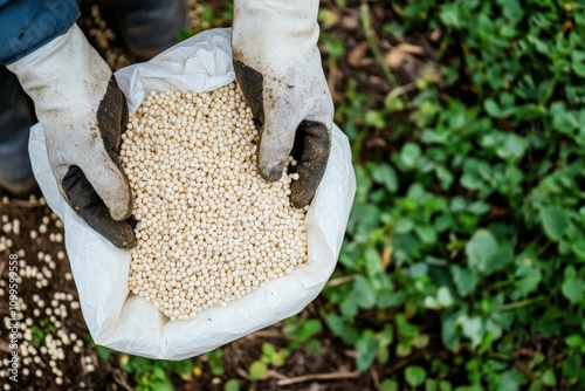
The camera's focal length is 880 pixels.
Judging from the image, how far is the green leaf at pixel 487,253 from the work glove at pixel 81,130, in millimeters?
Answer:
517 mm.
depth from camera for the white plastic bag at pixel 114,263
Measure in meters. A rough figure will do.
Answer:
0.91 m.
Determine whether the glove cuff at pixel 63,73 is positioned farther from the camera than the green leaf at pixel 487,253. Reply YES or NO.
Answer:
NO.
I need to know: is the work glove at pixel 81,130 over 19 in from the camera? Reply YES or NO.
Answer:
YES.
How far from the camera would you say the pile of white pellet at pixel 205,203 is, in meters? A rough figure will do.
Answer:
0.92 m.
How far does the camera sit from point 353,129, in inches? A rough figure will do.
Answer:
46 in.
